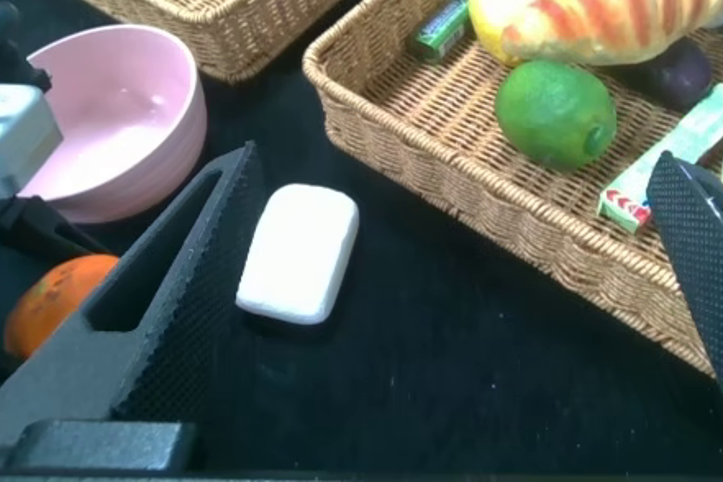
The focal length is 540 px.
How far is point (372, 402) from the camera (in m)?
0.294
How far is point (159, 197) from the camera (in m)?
0.346
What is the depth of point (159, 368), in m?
0.077
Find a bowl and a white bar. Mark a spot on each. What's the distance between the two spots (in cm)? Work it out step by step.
Bowl: pixel (117, 113), depth ~ 40.1 cm
White bar: pixel (297, 253), depth ~ 32.4 cm
Offset in the image plane ~ 18.2 cm
Depth offset = 40.1 - 32.4 = 7.7 cm
Total distance = sqrt(offset in the image plane**2 + depth offset**2) = sqrt(18.2**2 + 7.7**2) = 19.8 cm
